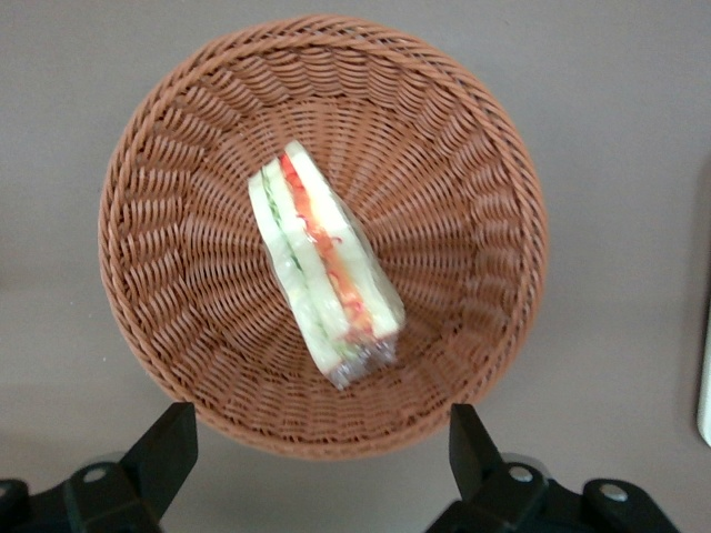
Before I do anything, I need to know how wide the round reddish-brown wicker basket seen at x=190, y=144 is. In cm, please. around 29.1 cm
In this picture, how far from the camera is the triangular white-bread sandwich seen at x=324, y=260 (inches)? around 9.4 in
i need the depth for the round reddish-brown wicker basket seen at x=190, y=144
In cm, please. around 29.5 cm
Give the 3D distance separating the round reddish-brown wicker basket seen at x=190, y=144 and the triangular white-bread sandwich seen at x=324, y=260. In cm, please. around 13.9 cm
